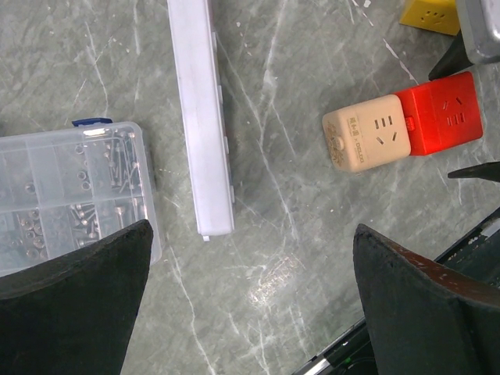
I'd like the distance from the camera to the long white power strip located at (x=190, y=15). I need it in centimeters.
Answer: Along the camera's viewing axis, the long white power strip located at (x=190, y=15) is 25.3 cm out.
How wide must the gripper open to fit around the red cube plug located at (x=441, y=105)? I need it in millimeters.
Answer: The width of the red cube plug located at (x=441, y=105) is 63 mm.
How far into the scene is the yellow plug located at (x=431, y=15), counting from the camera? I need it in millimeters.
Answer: Looking through the camera, the yellow plug located at (x=431, y=15) is about 299 mm away.
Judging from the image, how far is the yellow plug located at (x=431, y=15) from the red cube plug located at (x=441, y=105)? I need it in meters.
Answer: The distance separating the yellow plug located at (x=431, y=15) and the red cube plug located at (x=441, y=105) is roughly 0.086 m.
